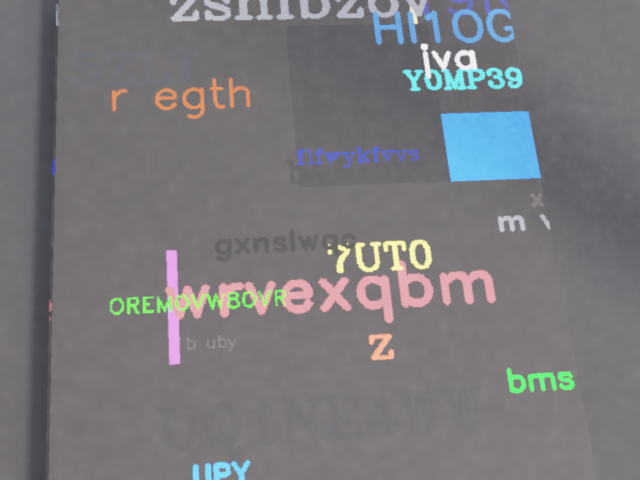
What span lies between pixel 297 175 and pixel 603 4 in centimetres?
14.1

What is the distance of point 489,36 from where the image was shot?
334 mm

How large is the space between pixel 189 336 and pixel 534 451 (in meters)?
0.108

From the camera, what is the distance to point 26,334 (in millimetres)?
288

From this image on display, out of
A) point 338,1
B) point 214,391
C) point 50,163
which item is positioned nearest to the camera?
point 214,391

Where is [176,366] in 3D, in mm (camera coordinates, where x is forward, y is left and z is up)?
(279, 43, -37)

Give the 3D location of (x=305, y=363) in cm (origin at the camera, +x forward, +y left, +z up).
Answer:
(28.3, 0.4, -3.7)

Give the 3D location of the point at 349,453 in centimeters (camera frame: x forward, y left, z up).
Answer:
(27.4, -0.9, -6.2)

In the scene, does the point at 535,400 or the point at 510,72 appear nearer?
the point at 535,400

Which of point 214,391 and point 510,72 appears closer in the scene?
point 214,391

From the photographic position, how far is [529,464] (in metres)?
0.278

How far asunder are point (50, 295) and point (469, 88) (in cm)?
15.5

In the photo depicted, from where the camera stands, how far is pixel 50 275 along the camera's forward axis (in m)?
0.288

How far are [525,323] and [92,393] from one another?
0.133 metres

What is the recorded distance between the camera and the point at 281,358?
0.283 m

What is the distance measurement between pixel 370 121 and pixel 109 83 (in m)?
0.088

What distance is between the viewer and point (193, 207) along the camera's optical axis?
0.299 metres

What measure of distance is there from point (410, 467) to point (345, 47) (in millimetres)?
144

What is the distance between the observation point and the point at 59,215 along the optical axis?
294 mm

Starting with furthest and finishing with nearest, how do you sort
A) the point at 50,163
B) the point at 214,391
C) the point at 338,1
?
the point at 338,1
the point at 50,163
the point at 214,391

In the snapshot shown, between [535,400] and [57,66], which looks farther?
[57,66]

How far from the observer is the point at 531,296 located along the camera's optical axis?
298 mm

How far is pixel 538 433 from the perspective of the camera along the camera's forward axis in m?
0.281
